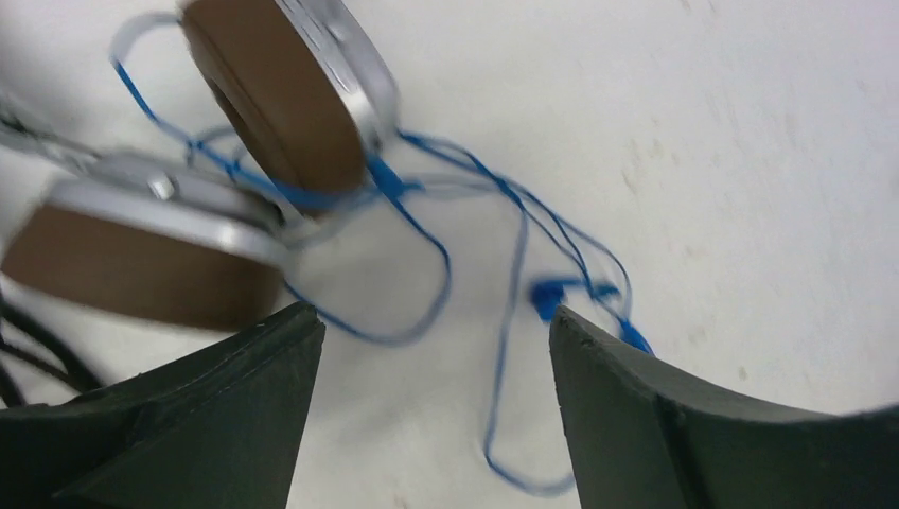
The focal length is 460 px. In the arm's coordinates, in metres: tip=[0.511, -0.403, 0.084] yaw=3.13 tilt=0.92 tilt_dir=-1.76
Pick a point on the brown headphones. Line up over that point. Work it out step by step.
Brown headphones: pixel (286, 106)
Going straight down, the gripper lands at: (407, 300)
Error right in the picture ≈ -0.044 m
Error up in the picture ≈ 0.058 m
Picture right, in the arm's axes = (cos(yaw), sin(yaw)) = (cos(3.13), sin(3.13)) = (-1.000, 0.012)
Picture up, in the arm's axes = (-sin(yaw), cos(yaw)) = (-0.012, -1.000)
Move = error right * picture right + error up * picture up = -0.044 * (-1.000, 0.012) + 0.058 * (-0.012, -1.000) = (0.043, -0.059) m
Goal = tip + move = (0.511, -0.403) + (0.043, -0.059) = (0.554, -0.462) m
Distance to move = sqrt(0.043^2 + (-0.059)^2) = 0.073 m
Lined up before the move (within 0.02 m)? 0.073 >= 0.02, so no
